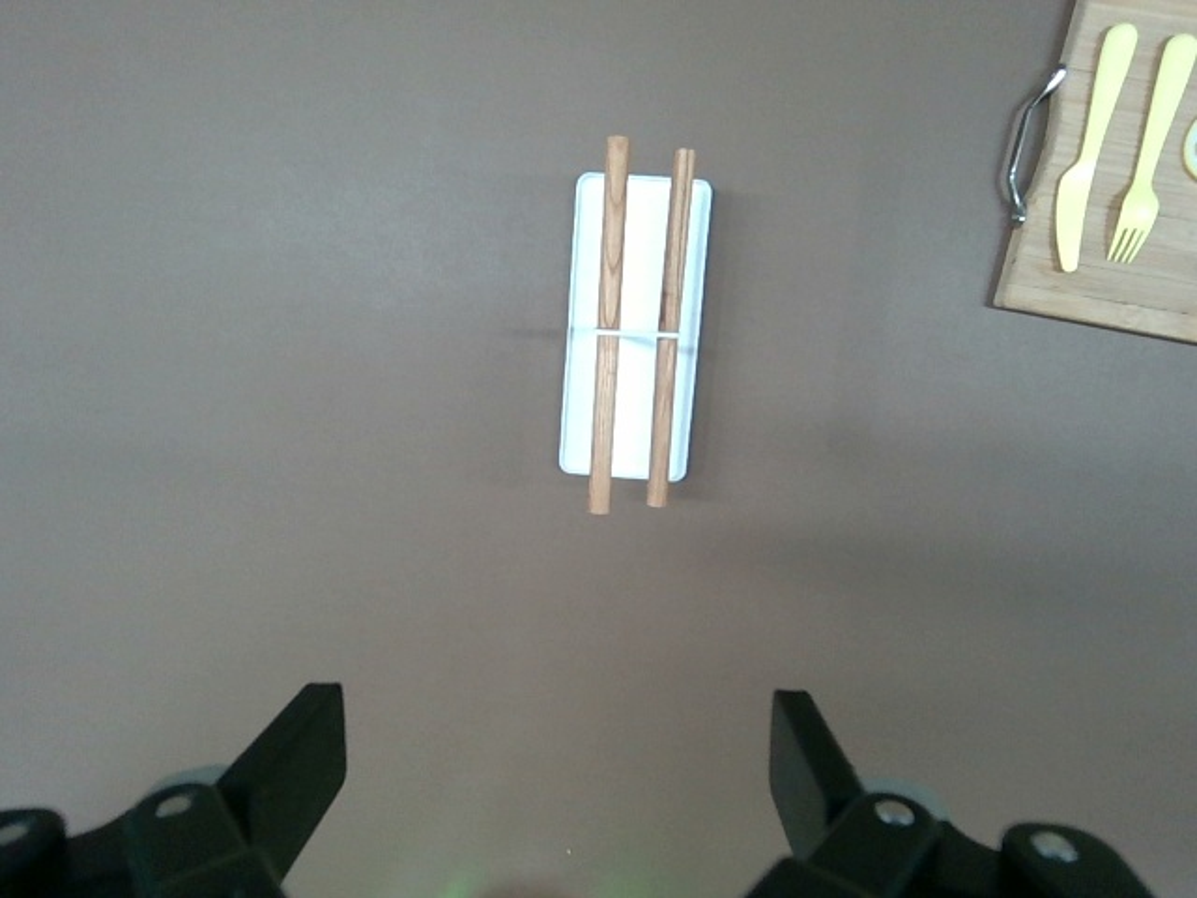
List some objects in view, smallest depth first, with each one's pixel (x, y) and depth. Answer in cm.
- wooden stick: [616, 173]; 44.9 cm
- wooden stick: [683, 165]; 47.0 cm
- yellow knife: [1121, 42]; 52.9 cm
- yellow fork: [1139, 210]; 54.3 cm
- wooden tray: [1156, 294]; 55.9 cm
- white rectangular tray: [648, 199]; 57.0 cm

